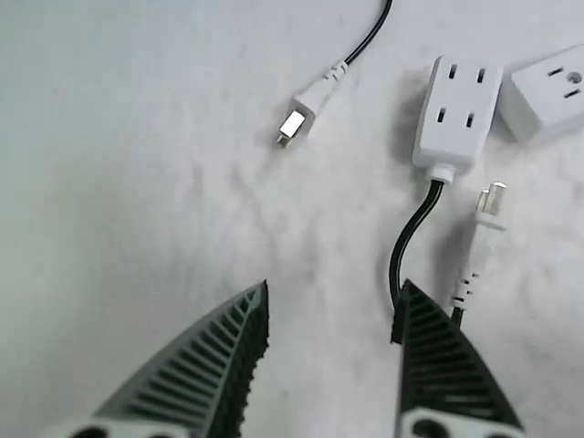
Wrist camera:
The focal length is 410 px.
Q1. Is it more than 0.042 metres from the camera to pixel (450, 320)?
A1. yes

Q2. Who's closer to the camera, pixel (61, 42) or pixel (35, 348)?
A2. Pixel (35, 348).

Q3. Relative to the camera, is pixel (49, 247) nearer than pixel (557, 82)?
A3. no

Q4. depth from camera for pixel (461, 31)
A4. Its depth is about 0.182 metres.

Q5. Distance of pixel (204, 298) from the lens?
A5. Roughly 0.170 metres.

